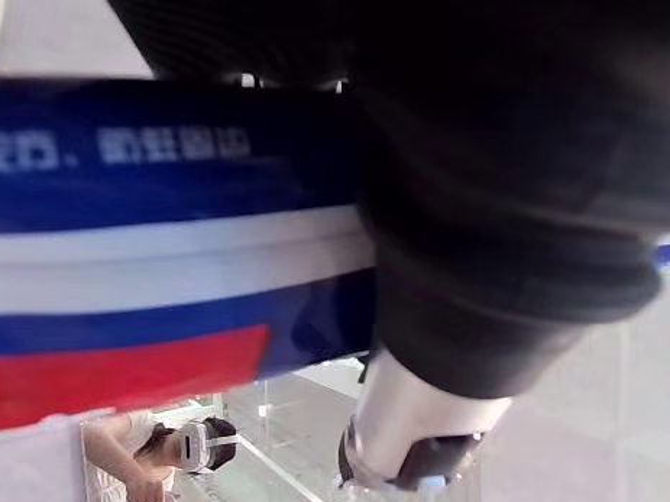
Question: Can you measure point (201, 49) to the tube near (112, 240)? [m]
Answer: ~0.031 m

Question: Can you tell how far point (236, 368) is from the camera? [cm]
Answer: Its depth is about 6.3 cm.

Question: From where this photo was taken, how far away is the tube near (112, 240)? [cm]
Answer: Around 5.5 cm.

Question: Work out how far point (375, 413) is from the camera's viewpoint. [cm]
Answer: About 8.4 cm from the camera.

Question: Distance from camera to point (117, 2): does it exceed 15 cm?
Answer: No.

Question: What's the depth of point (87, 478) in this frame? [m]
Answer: Roughly 0.406 m.

